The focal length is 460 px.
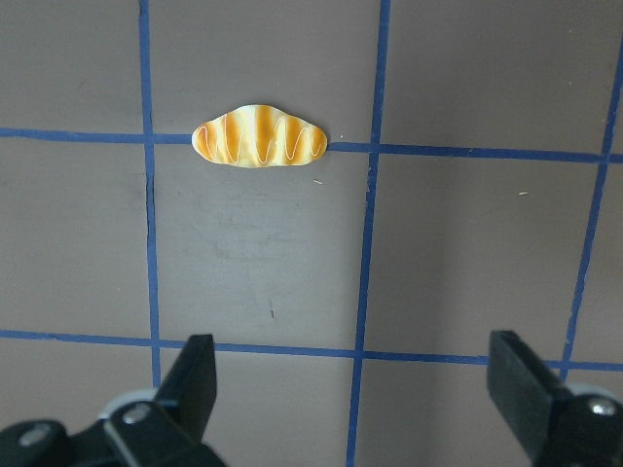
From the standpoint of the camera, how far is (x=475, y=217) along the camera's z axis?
1.601 feet

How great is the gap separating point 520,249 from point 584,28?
227 mm

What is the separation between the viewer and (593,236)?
48.8cm

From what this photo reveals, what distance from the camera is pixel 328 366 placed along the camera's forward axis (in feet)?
1.758

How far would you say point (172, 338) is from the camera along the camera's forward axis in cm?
53.4

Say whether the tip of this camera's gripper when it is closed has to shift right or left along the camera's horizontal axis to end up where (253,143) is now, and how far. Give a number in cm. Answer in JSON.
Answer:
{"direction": "left", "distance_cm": 7.5}

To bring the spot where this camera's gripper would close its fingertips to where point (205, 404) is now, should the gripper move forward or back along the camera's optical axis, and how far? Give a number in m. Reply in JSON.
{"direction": "back", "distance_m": 0.029}

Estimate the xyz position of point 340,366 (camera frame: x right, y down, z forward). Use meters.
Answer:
(0.024, 0.158, 0.535)

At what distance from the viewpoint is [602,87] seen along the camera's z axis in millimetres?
451

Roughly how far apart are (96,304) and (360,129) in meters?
0.359

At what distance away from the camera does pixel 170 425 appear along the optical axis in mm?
95

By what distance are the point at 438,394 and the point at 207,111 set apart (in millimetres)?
414

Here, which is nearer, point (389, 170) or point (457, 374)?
point (389, 170)

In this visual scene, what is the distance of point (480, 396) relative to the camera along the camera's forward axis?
0.539m

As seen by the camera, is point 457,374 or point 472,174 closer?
point 472,174

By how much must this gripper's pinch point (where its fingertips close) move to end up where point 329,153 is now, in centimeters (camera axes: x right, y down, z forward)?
(-0.1, -12.1, 31.8)

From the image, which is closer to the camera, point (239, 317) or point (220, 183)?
point (220, 183)

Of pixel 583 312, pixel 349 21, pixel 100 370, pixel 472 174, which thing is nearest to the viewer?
pixel 349 21

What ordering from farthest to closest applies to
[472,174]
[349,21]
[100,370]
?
[100,370], [472,174], [349,21]

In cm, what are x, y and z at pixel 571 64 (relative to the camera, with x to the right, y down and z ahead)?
(24.9, -16.5, 44.8)

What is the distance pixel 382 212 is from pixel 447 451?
0.312 metres

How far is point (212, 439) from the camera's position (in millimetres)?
565

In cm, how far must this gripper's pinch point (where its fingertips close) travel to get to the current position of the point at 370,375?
40.3

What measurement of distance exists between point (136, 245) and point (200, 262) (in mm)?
72

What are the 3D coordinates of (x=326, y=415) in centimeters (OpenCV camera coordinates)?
(0.8, 22.3, 55.2)

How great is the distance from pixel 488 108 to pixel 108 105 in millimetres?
390

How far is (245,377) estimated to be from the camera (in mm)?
543
